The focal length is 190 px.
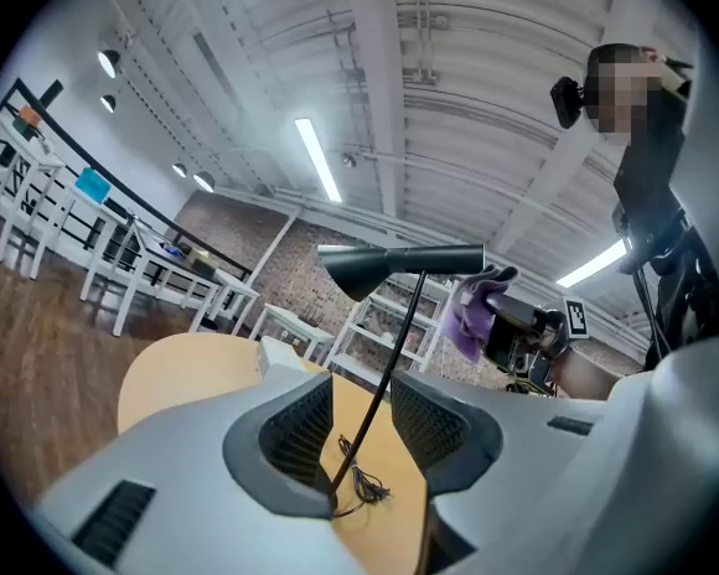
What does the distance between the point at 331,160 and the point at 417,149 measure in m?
1.355

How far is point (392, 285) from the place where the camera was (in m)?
2.755

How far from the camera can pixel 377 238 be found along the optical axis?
305.3 cm

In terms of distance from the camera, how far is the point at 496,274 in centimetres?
21.4

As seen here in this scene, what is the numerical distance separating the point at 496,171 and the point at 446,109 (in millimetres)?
811

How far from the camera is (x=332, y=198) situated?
93.24 inches

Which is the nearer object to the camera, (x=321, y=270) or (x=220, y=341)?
(x=220, y=341)

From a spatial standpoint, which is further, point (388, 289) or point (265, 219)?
point (265, 219)

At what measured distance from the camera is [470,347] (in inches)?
9.17

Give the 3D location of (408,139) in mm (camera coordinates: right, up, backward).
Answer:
(529, 1613, -1637)

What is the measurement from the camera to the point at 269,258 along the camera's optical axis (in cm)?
336.9

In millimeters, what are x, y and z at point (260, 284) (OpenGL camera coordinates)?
(-1815, 38, -3227)

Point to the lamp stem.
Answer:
[388,367]

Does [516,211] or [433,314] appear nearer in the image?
[516,211]

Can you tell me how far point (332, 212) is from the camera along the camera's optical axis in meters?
3.117

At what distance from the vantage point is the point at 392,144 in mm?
1467

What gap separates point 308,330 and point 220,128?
13.790 ft

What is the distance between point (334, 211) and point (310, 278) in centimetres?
121.7
